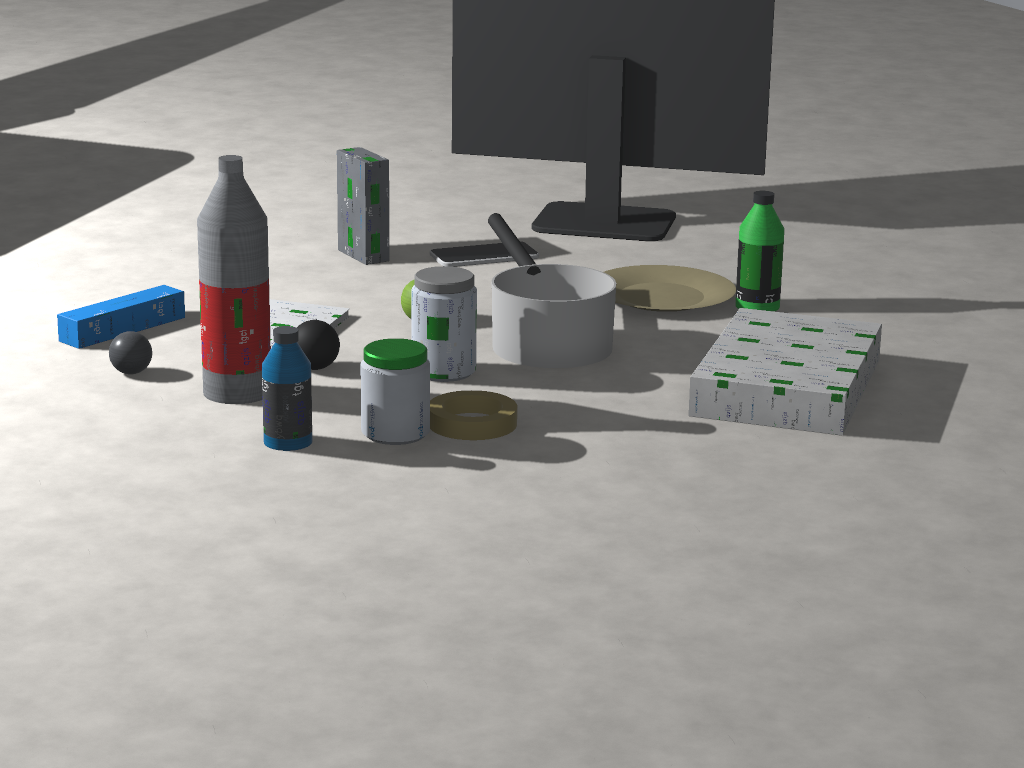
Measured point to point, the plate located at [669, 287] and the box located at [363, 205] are 1.6 ft apart.
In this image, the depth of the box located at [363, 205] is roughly 10.8 ft.
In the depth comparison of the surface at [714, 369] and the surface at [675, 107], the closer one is the surface at [714, 369].
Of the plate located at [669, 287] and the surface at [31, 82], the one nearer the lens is the plate located at [669, 287].
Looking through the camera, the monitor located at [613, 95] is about 11.4 ft away.
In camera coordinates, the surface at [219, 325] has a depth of 8.9 ft.
